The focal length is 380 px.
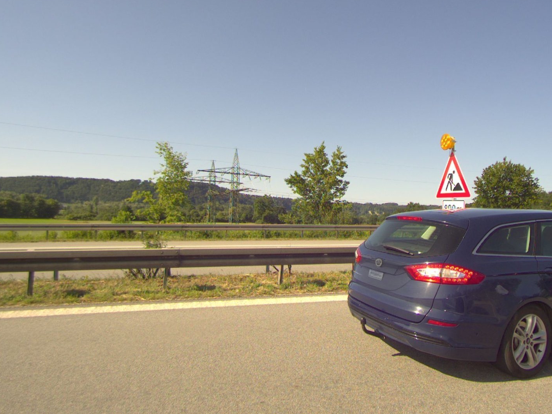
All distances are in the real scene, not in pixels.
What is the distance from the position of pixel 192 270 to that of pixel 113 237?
10.1 meters

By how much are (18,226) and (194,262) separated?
15.2 meters

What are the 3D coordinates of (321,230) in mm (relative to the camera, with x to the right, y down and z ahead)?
(2821, 1399, 23345)

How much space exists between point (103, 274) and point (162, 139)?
1622cm

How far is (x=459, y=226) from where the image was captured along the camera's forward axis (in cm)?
335

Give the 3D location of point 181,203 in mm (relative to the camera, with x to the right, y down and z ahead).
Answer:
(-5814, -232, 24225)

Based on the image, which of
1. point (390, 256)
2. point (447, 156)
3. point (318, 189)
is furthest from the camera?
point (318, 189)

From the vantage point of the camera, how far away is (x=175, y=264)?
6274 mm

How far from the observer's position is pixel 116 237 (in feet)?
60.1

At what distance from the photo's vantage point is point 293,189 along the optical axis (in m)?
26.8

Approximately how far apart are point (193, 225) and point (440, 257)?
17070 millimetres

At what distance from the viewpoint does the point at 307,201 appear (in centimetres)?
2725

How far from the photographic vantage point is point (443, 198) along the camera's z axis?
8.64 m

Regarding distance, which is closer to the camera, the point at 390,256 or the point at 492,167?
the point at 390,256

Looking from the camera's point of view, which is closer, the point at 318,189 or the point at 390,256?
the point at 390,256

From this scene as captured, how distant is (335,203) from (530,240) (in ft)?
71.8

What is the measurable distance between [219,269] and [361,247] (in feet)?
21.5

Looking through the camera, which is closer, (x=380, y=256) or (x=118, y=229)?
(x=380, y=256)

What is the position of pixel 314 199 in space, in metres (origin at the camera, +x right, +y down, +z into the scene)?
(2.78, -0.52, 27.40)

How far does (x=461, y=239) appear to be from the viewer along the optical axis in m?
3.30

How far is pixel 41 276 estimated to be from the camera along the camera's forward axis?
24.8ft

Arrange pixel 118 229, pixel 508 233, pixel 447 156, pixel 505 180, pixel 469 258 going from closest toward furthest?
1. pixel 469 258
2. pixel 508 233
3. pixel 447 156
4. pixel 118 229
5. pixel 505 180

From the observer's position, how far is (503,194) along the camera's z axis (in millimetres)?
35238
